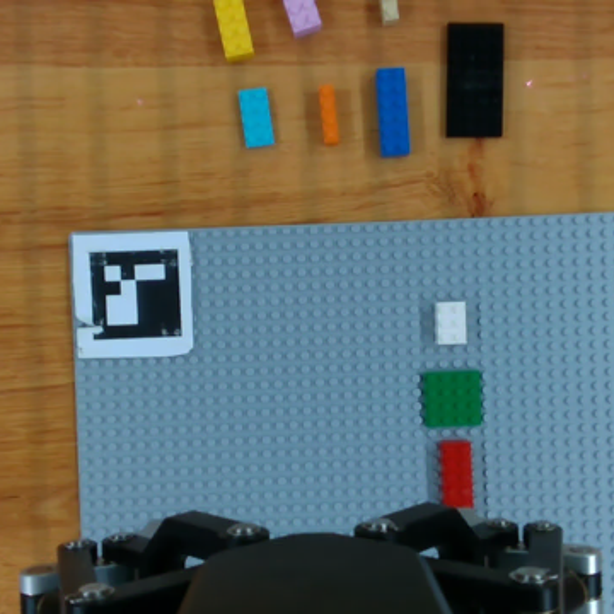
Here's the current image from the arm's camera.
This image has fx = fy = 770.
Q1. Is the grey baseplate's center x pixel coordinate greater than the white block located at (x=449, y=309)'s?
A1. no

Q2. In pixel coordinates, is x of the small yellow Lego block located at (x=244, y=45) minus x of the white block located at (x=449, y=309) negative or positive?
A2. negative

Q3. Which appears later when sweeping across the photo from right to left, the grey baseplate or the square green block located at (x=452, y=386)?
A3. the grey baseplate

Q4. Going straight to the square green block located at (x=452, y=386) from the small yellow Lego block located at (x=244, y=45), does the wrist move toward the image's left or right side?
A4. right

